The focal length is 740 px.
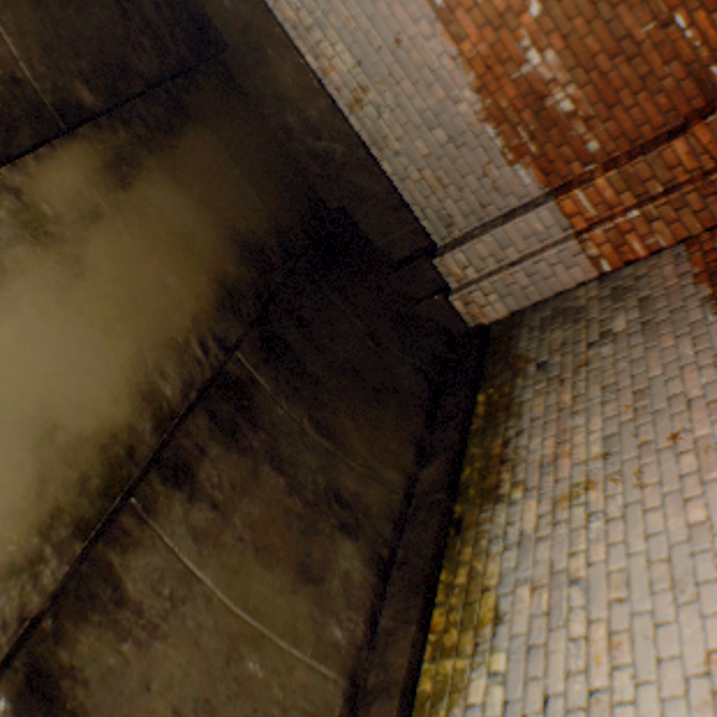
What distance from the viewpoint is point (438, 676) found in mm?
3788

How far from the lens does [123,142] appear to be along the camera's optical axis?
176 inches

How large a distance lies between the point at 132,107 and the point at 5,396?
7.72 feet

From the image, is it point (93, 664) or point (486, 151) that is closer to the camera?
point (93, 664)

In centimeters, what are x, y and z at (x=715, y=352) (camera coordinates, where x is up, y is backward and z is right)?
(8, -440, 192)

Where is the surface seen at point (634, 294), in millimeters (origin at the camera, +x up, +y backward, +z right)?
(492, -5392, 1870)

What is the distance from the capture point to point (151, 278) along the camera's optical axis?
4.28 meters

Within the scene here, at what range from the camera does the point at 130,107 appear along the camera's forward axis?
4.66 m

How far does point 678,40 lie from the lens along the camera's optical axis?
16.8 ft

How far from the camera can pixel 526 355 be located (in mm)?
5639

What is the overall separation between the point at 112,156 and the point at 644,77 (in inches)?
148

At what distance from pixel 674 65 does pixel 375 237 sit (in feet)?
8.51

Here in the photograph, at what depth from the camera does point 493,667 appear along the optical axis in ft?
12.0

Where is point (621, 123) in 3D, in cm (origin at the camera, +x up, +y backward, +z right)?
(177, -553, 191)

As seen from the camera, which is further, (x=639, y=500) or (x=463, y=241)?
(x=463, y=241)

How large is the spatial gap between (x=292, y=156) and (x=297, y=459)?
290cm

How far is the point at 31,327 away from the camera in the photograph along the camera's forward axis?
347cm

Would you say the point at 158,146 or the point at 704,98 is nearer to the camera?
the point at 158,146

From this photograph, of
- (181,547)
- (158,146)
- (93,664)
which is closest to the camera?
(93,664)

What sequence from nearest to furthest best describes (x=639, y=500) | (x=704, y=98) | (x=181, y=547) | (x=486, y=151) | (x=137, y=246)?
(x=181, y=547) < (x=639, y=500) < (x=137, y=246) < (x=704, y=98) < (x=486, y=151)

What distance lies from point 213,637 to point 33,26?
341 centimetres

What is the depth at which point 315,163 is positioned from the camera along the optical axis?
6196mm

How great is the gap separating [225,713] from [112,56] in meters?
3.75
